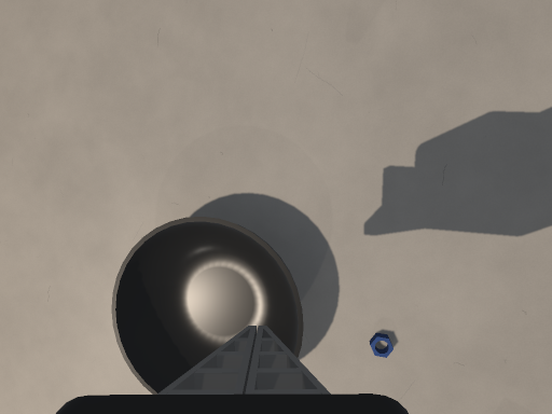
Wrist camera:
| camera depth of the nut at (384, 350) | 22.1 cm |
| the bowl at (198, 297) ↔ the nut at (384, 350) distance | 13.3 cm |
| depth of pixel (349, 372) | 23.0 cm |
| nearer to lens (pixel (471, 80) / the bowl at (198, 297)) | pixel (471, 80) |
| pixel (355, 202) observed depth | 22.3 cm |
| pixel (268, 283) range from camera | 23.0 cm |
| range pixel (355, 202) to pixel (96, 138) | 20.1 cm |
